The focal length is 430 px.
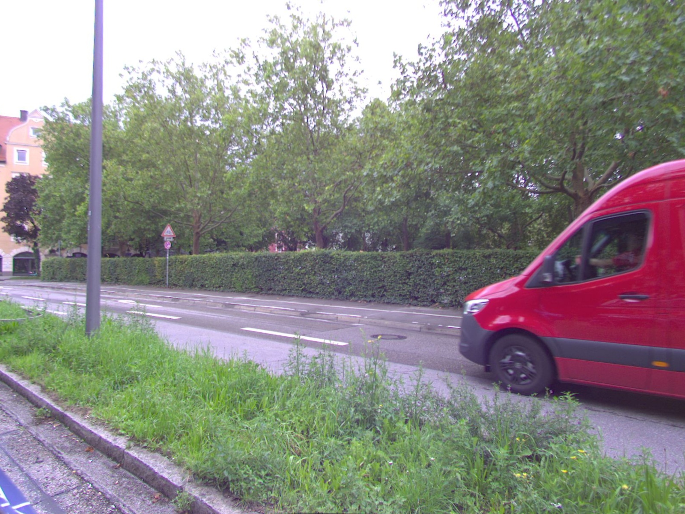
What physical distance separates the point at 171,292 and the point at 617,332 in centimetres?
2255

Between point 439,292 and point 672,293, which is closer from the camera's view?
point 672,293

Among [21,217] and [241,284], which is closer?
[241,284]

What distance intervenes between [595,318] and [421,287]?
9.90 m

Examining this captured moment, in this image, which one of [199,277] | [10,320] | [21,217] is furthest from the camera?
[21,217]

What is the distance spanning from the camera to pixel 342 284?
16.5 metres

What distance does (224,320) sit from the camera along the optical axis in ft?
38.7

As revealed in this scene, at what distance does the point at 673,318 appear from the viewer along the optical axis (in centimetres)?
413

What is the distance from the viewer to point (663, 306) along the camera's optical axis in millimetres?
4170

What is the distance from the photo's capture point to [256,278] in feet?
64.3

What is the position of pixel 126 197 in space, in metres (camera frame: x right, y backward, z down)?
(-13.22, -25.68, -3.54)

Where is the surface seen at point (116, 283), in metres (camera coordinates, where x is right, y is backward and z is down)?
(-15.93, -29.44, 1.83)

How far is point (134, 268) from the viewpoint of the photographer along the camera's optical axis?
27242 mm

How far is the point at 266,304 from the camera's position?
623 inches

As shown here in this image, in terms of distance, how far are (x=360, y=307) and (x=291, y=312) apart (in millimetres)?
2470

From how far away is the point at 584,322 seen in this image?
4586 millimetres

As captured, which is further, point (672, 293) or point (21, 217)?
point (21, 217)

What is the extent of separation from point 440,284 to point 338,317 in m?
3.79

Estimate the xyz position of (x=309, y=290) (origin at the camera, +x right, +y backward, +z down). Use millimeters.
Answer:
(-1366, -17623, 1343)

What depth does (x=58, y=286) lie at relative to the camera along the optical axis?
1175 inches

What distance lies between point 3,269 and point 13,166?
46.7 feet

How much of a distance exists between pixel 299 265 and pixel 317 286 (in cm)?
129

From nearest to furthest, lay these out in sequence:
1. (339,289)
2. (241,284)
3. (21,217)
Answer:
(339,289)
(241,284)
(21,217)
